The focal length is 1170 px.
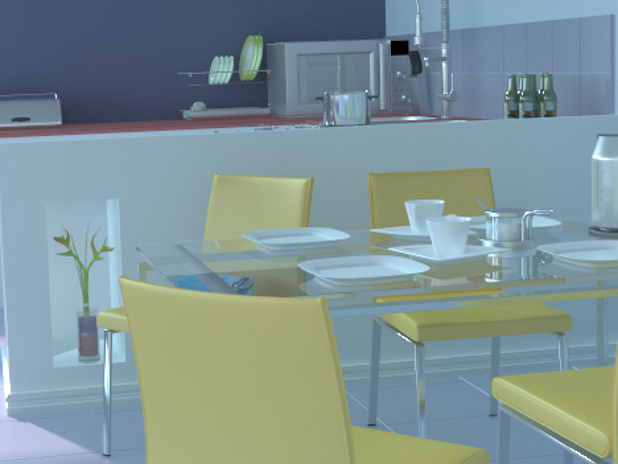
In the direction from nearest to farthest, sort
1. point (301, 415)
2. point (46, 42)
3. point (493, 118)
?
point (301, 415), point (493, 118), point (46, 42)

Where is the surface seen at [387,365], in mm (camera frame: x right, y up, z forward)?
(241, -414, 3713)

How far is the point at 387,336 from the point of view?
12.2 ft

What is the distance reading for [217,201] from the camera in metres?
3.26

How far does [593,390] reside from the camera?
88.2 inches

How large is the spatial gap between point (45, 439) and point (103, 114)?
2637mm

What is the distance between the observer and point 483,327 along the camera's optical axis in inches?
111

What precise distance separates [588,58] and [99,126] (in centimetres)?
226

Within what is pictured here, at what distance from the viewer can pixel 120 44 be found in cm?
553

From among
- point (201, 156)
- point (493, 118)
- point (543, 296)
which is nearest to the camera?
point (543, 296)

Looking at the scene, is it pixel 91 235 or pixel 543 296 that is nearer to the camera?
pixel 543 296

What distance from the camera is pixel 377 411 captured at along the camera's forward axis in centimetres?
341

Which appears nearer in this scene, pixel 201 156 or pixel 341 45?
pixel 201 156

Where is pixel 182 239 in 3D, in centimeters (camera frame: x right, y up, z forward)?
(-38, -2, 350)

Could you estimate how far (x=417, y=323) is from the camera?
2.81m

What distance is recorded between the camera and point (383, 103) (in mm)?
5516

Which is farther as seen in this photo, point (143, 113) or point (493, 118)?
point (143, 113)

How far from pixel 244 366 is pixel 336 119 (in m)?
2.24

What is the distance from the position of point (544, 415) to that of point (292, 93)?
341 centimetres

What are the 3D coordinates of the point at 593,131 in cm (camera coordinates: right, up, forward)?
(90, 32, 382)

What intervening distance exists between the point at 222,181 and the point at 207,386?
1668 millimetres

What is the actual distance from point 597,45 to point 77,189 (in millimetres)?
1776

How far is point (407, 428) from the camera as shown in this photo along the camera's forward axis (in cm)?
325
